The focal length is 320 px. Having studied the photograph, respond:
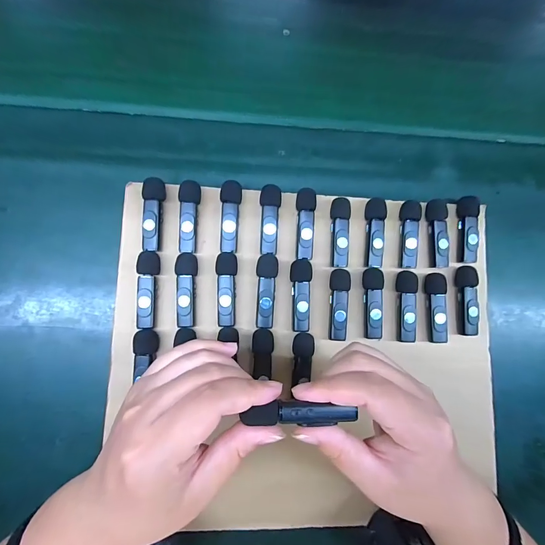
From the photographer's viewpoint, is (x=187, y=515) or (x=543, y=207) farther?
(x=543, y=207)

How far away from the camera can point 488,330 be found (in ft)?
1.037

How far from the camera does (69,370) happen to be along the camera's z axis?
28.4cm

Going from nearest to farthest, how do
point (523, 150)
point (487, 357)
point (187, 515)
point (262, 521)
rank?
point (187, 515) < point (262, 521) < point (487, 357) < point (523, 150)

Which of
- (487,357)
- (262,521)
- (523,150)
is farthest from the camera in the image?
(523,150)

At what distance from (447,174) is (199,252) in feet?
0.865

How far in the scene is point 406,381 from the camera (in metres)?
0.191

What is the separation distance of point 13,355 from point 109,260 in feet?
0.382

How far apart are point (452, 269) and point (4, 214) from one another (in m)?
0.421

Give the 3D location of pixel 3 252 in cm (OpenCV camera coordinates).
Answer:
(-24.1, -1.8, 28.9)

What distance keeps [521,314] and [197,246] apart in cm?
32.7

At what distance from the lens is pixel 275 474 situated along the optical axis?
0.291 m

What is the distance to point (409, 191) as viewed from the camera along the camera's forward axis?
12.64 inches

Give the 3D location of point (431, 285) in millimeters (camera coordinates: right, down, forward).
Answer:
(152, 13, 308)

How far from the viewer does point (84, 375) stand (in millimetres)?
285

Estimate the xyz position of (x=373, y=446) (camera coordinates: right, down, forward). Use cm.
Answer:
(6.0, 10.4, 19.4)

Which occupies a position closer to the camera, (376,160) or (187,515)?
(187,515)

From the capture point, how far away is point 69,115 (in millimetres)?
311

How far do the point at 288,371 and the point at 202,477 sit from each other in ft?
0.424

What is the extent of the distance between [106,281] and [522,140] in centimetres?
46.3

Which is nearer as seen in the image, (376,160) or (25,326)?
(25,326)

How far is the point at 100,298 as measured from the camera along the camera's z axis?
290mm

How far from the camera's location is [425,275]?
1.019 feet
